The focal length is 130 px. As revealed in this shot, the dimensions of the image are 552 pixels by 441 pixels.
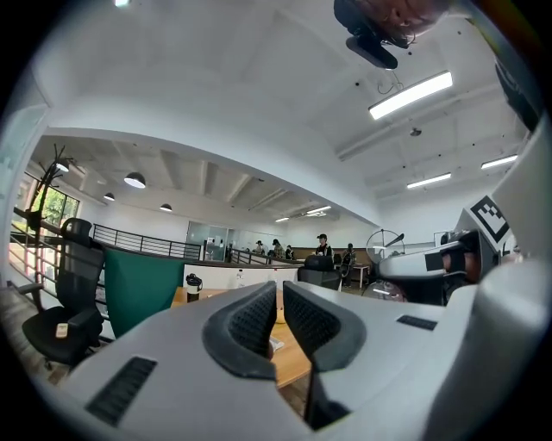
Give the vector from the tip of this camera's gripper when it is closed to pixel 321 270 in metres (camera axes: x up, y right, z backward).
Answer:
(-0.530, 0.512, -1.257)

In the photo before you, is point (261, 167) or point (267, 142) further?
point (267, 142)

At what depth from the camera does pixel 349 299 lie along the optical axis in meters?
0.063

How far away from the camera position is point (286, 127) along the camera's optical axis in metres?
2.003

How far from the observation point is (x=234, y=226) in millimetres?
5598

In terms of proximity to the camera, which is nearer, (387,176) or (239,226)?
(387,176)

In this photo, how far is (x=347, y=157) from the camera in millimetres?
2640

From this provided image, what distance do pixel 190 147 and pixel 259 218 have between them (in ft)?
15.268

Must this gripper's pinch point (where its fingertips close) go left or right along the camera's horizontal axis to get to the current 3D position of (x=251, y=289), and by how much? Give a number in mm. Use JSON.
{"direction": "left", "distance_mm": 26}

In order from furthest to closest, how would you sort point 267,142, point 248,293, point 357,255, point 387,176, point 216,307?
point 357,255, point 387,176, point 267,142, point 248,293, point 216,307

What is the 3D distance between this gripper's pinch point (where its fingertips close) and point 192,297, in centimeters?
82.7

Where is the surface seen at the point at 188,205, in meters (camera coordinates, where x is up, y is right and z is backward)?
(0.563, -3.691, -4.924)

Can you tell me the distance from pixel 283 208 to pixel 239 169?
430.7 centimetres

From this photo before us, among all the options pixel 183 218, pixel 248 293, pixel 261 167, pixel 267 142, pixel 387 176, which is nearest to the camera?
pixel 248 293

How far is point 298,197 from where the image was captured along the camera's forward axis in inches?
195.47

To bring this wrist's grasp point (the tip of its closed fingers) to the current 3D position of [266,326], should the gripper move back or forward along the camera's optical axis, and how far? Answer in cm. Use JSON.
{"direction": "back", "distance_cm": 2.5}

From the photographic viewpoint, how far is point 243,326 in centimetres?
6.4

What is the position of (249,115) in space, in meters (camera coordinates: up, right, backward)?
(1.548, -0.383, -1.633)

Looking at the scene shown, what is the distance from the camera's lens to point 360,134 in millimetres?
2178

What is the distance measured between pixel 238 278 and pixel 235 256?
456.6 cm

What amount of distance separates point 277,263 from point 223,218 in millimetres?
3680

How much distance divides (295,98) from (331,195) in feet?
6.181

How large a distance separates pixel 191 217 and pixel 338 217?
6.133 metres

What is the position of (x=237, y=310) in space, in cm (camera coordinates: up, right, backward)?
(-5.3, -2.2, -6.4)

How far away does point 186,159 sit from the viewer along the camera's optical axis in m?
3.228

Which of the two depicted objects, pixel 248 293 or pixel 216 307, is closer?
pixel 216 307

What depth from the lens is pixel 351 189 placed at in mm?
2855
